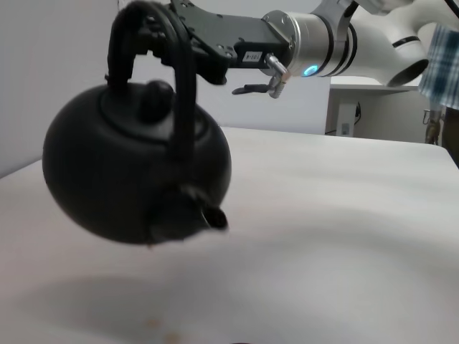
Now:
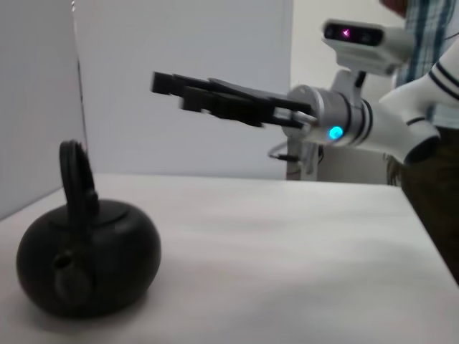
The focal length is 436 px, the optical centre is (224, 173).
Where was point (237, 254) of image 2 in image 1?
[273, 202]
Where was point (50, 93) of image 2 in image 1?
[91, 35]
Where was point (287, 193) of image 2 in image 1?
[325, 147]
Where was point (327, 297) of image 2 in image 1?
[365, 246]
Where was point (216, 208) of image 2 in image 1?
[253, 158]
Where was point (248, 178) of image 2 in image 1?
[285, 131]
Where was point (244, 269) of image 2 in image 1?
[280, 216]
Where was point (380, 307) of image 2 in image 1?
[420, 260]
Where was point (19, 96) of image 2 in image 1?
[61, 35]
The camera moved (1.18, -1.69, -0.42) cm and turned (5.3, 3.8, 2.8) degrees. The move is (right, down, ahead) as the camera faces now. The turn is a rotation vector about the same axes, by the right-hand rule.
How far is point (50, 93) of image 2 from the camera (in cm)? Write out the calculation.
Same point in image 1: (91, 35)
Lens distortion: small
Without the rotation = (91, 35) rotated by (-5.3, -3.8, -2.8) degrees = (57, 83)
Parallax in y = 83 - 93 = -10 px
Pixels from centre = 83 - 173 = -90 px
Depth = (focal length * move down - pixels from centre * move ahead) / parallax = (436 * (-1.69) - (-90) * (-0.42)) / (-10) = (-736.84 - 37.8) / (-10) = -774.64 / (-10) = 77.5 cm
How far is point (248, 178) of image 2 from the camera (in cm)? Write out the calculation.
Same point in image 1: (285, 131)
Lens distortion: small
Without the rotation = (285, 131) rotated by (-5.3, -3.8, -2.8) degrees = (254, 169)
Parallax in y = 169 - 178 = -9 px, too small to triangulate
Estimated depth: about 86.2 cm
